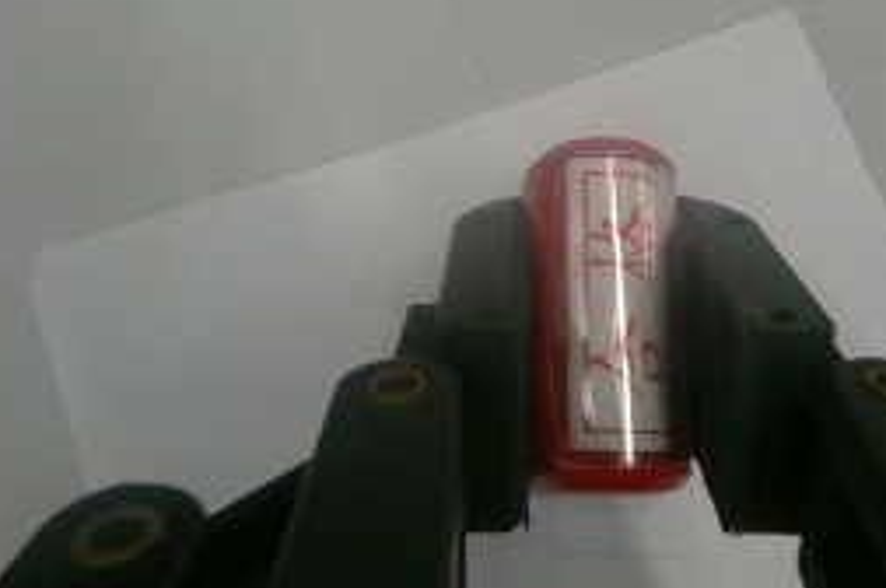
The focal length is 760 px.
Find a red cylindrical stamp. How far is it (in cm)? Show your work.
Pixel: (600, 180)
Opposite edges: (598, 140), (611, 487)
Span in pixels = √((611 - 598)² + (487 - 140)²) = 347 px
Actual span ≈ 4.2 cm
Distance = focal length · actual span / span in pixels = 760 · 4.2 / 347 = 9.2 cm
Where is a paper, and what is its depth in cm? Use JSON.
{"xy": [215, 306], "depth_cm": 12.9}
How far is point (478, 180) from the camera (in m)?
0.138
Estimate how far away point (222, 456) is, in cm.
12.2
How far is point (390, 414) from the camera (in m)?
0.068
